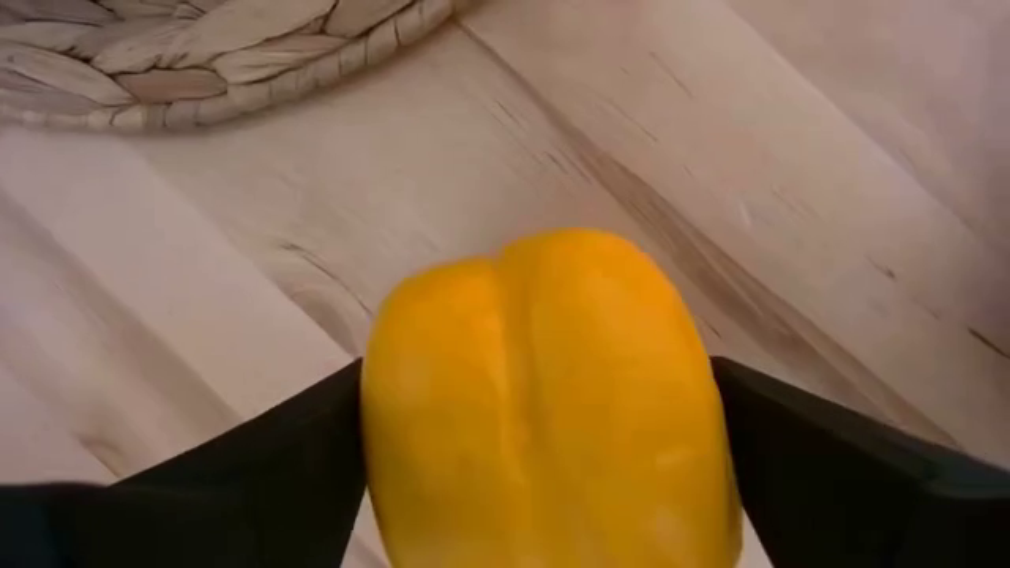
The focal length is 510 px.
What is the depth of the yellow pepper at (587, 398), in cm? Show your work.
Physical size ≈ 6.0 cm
Opposite edges: (363, 398), (718, 398)
Size in pixels = 718 - 363 = 355 px
Depth = focal length * physical size / size in pixels = 510 * 6.0 / 355 = 8.6 cm
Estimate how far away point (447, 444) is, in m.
0.081
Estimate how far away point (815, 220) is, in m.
0.130
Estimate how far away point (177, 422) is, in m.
0.164
